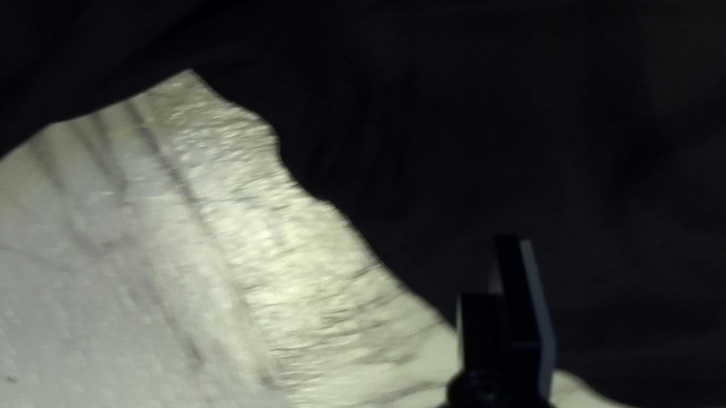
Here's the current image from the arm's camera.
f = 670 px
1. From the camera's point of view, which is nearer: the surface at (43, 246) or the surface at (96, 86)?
the surface at (96, 86)
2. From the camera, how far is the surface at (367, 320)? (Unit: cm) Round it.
approximately 26 cm
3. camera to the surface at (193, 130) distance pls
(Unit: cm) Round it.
approximately 25 cm
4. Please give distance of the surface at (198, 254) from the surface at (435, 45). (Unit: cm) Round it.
approximately 12 cm
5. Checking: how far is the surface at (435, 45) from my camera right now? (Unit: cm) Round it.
approximately 22 cm
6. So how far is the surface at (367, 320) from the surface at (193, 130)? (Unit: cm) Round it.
approximately 9 cm
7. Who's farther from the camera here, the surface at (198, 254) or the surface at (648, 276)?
the surface at (198, 254)
